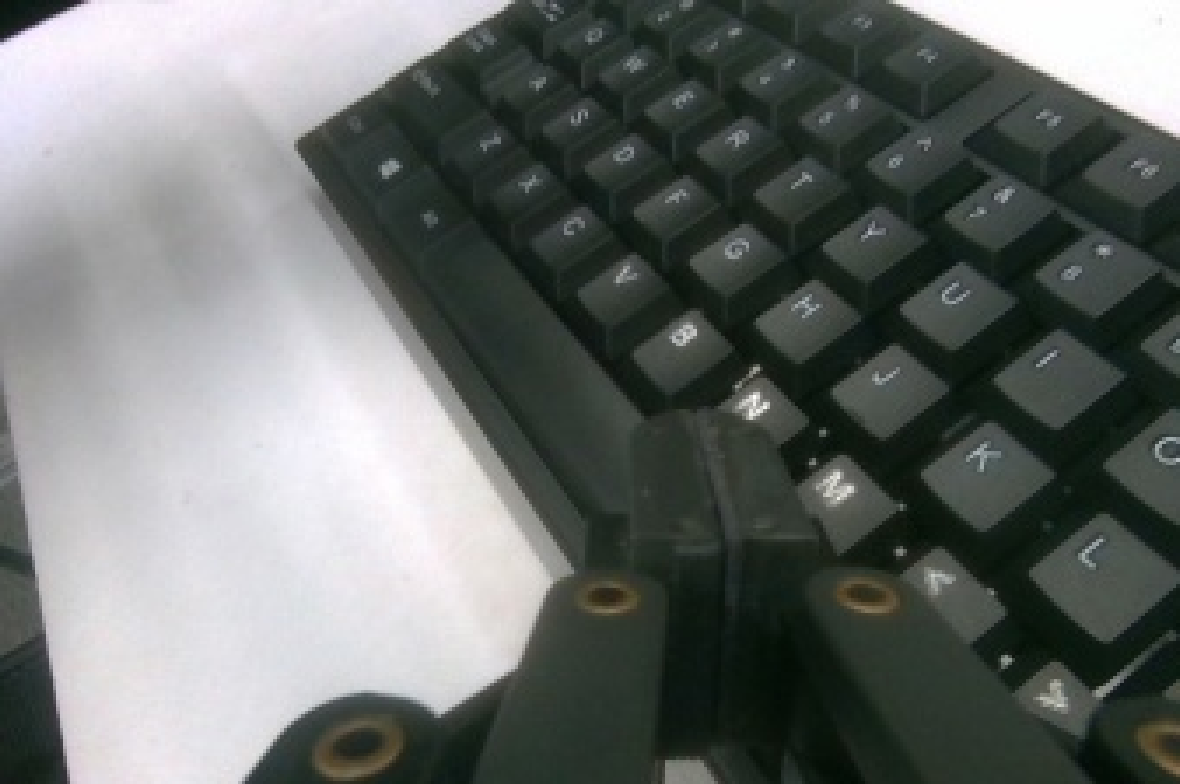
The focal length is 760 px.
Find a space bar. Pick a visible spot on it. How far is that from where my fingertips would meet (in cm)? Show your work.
Where the fingertips would meet: pixel (685, 464), depth ≈ 11.2 cm
Space bar: pixel (572, 411), depth ≈ 13.2 cm
Ahead = object depth − fingertip depth = 13.2 − 11.2 = 2.0 cm
Right of the fingertips ≈ -1.8 cm
Down from the fingertips ≈ -0.8 cm
Straight-line distance = √(ahead² + right² + down²) = √(2.0² + (-1.8)² + (-0.8)²) = 2.8 cm
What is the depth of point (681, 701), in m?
0.075
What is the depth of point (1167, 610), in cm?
9.3
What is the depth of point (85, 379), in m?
0.190
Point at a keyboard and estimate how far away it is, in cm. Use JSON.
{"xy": [758, 208], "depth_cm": 14.4}
